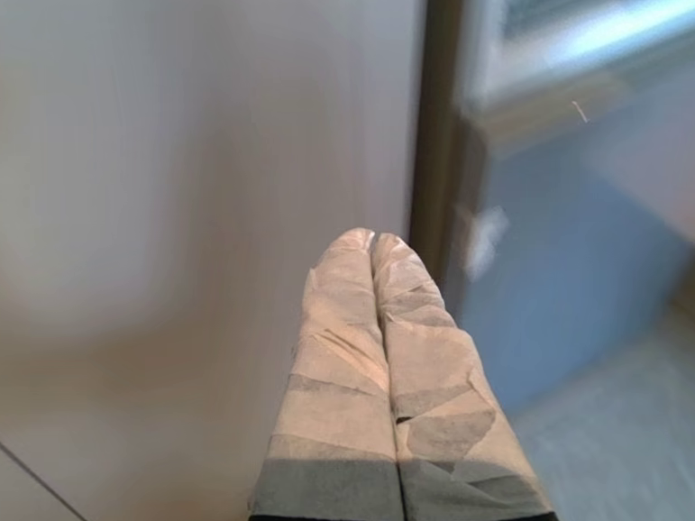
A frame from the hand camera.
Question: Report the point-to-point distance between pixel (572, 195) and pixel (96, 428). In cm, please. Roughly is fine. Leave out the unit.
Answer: 64

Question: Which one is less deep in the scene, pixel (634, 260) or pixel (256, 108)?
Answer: pixel (256, 108)

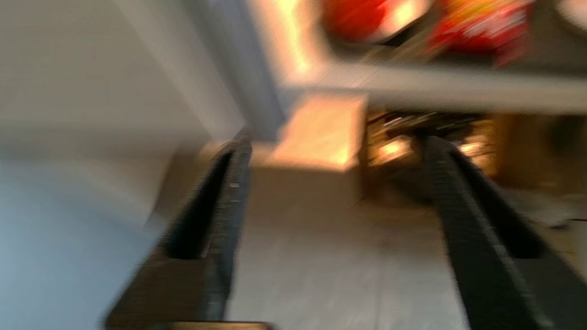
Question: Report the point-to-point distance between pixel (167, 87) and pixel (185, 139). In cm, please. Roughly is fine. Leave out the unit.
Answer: 8

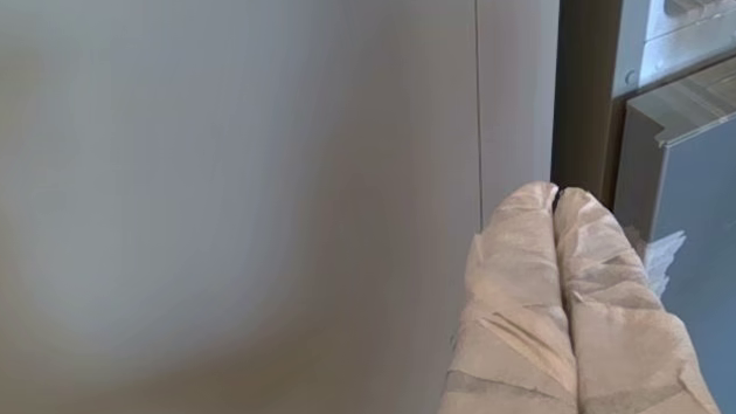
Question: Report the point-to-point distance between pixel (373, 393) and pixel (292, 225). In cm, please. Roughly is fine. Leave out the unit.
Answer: 23

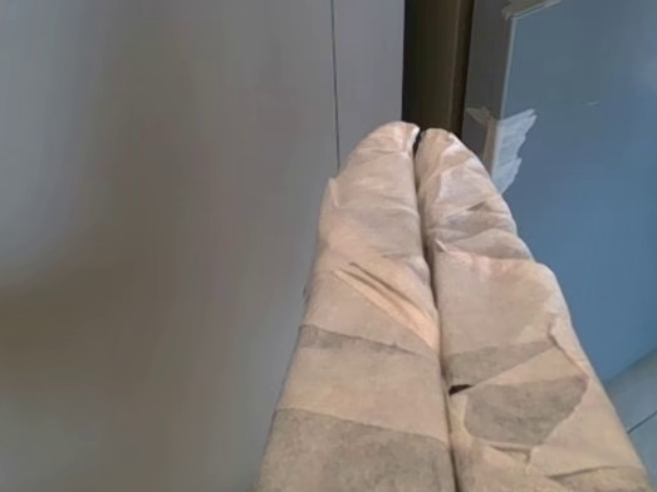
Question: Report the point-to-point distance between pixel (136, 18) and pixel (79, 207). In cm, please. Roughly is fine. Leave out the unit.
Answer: 15

